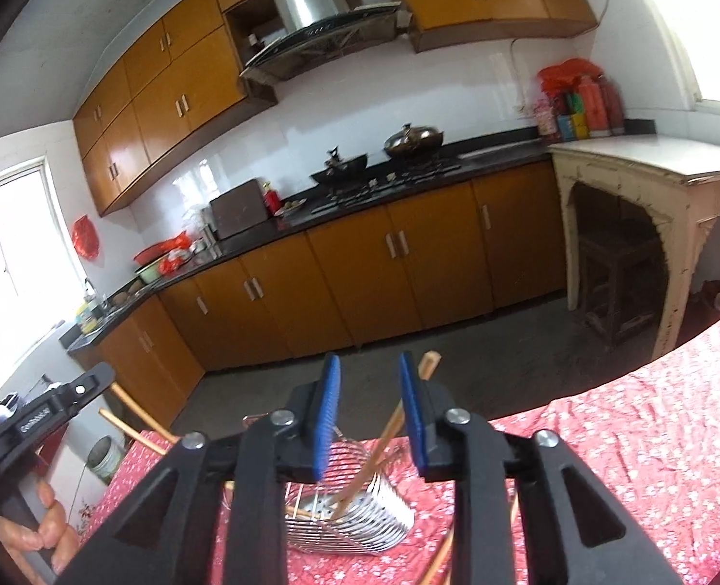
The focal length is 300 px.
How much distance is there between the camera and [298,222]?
1.334 metres

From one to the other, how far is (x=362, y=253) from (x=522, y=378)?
0.866 m

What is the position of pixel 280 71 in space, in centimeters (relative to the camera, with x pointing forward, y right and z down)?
(125.5, -44.8, -120.4)

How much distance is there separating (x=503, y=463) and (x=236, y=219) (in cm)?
202.6

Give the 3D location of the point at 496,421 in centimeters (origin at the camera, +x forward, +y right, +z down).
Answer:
(31.2, 16.6, 15.9)

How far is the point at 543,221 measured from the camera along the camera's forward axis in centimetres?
112.7

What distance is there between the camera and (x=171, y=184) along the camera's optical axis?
1831 mm

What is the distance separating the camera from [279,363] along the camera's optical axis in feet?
5.715

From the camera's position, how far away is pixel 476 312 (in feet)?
4.590

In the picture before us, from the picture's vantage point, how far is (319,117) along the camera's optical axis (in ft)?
5.044

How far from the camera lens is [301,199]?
1.707 metres

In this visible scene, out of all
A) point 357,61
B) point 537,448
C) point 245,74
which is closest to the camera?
point 537,448

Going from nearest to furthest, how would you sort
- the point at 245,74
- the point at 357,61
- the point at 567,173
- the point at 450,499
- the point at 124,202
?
the point at 450,499 < the point at 567,173 < the point at 245,74 < the point at 357,61 < the point at 124,202

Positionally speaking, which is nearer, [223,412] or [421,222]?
[421,222]

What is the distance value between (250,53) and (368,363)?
187.5cm

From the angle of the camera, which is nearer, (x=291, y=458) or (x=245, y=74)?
(x=291, y=458)

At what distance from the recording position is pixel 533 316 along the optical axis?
1288mm

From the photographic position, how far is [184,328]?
1685mm

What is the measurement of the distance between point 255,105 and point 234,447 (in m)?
1.788

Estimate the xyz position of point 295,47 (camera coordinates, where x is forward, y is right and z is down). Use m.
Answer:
(1.010, -0.314, -1.140)

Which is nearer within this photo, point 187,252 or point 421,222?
point 421,222

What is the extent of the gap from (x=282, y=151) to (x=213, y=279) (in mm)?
879

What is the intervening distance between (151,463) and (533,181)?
1552 mm
